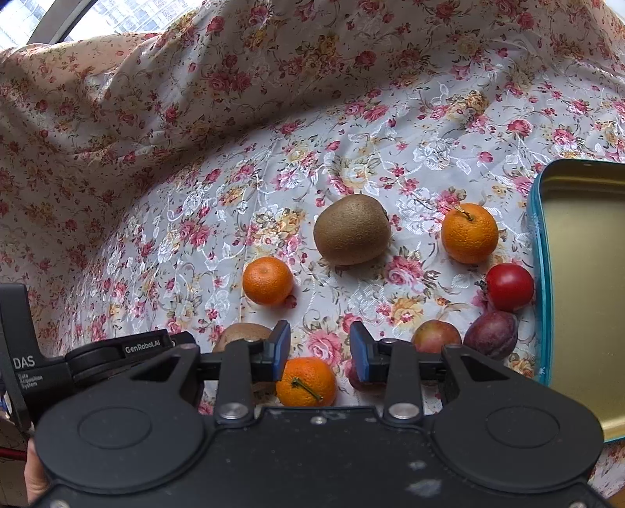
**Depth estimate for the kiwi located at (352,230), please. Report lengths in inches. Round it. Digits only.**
8

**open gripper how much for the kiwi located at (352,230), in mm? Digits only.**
56

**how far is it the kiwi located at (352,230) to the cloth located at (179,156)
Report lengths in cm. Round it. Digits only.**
34

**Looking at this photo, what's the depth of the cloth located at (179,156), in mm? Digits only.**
397

